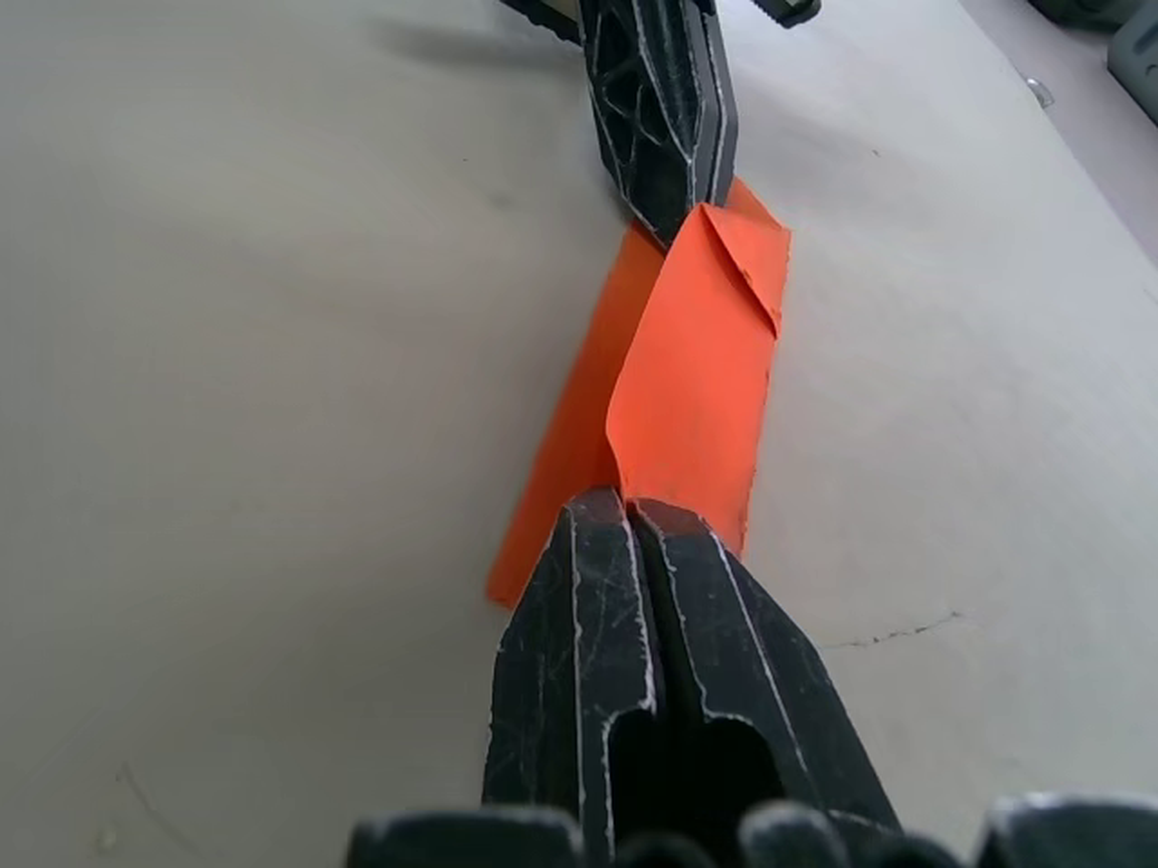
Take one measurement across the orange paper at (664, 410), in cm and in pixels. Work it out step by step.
Actual size ≈ 3.7 cm
Opposite edges: (571, 373), (756, 446)
Apparent size = √((756 - 571)² + (446 - 373)²) = 199 px
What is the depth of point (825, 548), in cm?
13.3
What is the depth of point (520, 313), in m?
0.132
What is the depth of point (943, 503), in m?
0.155
